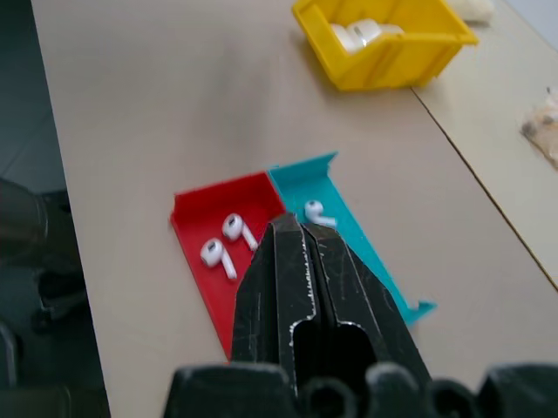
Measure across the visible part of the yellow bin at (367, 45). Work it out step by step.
Physical size ≈ 17.1 cm
Edges: (311, 45), (462, 45)
Size in the image = 462 - 311 = 151 px
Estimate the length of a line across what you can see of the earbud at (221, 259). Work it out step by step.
Physical size ≈ 1.6 cm
Edges: (209, 267), (229, 255)
Size in the image = √((229 - 209)² + (267 - 255)²) = 23 px
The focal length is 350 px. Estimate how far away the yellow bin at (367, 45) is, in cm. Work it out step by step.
Distance = focal length × physical size / size in the image = 350 × 17.1 / 151 = 39.6 cm
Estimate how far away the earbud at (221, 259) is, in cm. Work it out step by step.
Distance = focal length × physical size / size in the image = 350 × 1.6 / 23 = 24.3 cm
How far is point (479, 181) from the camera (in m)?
0.38
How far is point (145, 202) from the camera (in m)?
0.26
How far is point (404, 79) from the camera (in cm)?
41.0
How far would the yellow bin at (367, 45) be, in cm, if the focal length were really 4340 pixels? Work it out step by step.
Distance = focal length × physical size / size in the image = 4340 × 17.1 / 151 = 491.5 cm
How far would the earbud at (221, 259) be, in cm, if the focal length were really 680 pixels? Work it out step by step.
Distance = focal length × physical size / size in the image = 680 × 1.6 / 23 = 47.3 cm
